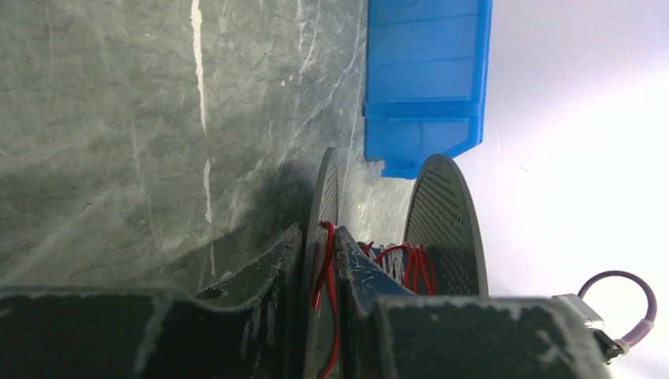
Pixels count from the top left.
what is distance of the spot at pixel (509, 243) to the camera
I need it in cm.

The spot at pixel (509, 243) sits about 72.5 cm away.

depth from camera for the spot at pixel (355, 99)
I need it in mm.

Looks like 332 mm.

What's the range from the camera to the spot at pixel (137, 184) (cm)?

Maybe 13.2 cm.

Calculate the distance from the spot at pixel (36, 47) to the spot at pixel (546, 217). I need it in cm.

~79.0 cm

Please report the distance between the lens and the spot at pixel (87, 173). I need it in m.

Estimated at 0.114 m.

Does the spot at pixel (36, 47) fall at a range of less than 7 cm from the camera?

no

